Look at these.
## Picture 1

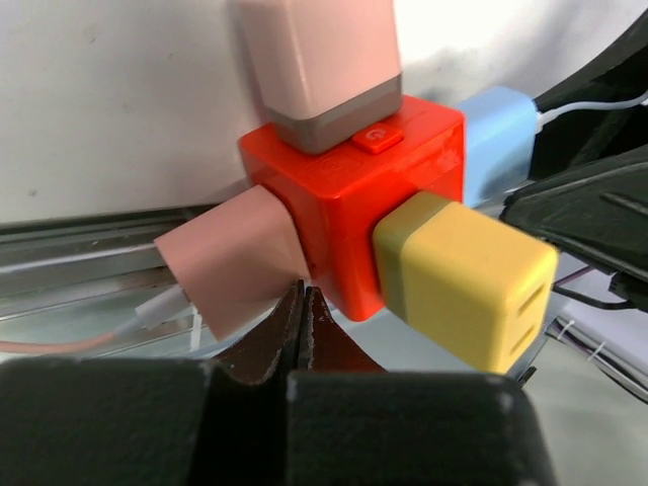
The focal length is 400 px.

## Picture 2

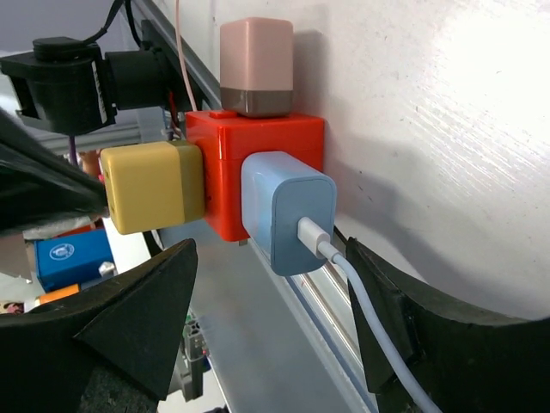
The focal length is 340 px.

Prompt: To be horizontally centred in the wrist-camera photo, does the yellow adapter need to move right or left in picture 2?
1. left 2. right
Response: 2

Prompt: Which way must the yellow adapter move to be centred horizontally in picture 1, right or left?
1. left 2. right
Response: 1

